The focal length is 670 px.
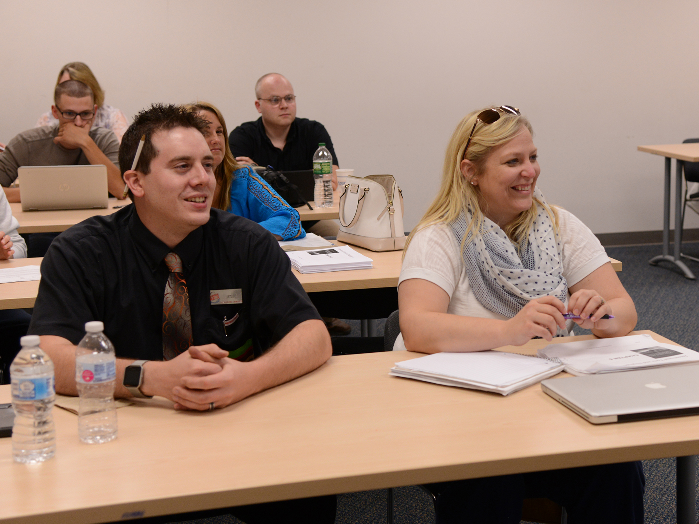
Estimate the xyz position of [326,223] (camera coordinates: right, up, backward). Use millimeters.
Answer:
(-130, 217, -3778)

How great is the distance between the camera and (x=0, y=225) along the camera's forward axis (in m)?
2.62

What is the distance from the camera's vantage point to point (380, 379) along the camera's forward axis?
1413mm

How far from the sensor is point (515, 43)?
18.0 ft

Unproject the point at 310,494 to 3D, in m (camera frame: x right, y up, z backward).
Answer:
(-0.06, -0.35, -1.00)

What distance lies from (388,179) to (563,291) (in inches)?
39.6

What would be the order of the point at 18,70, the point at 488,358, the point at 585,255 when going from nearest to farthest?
the point at 488,358 < the point at 585,255 < the point at 18,70

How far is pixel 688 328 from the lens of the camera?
147 inches

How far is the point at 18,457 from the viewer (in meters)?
1.07

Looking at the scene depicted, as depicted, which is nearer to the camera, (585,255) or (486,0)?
(585,255)

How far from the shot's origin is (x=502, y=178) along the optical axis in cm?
176

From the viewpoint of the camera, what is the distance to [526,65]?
553cm

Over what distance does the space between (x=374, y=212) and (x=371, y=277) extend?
436 millimetres

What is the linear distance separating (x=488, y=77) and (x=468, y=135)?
13.1ft

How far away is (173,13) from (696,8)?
430cm

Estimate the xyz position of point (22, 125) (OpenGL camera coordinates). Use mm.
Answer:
(-2478, 1037, -5011)

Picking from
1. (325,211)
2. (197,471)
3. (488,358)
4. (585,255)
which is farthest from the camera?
(325,211)

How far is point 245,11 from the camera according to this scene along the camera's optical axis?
16.8ft

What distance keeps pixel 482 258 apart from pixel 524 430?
0.64 meters

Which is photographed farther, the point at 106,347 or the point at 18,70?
the point at 18,70

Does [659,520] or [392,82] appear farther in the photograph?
[392,82]

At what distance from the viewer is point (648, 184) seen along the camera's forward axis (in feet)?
19.4

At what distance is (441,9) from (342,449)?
4.91 meters
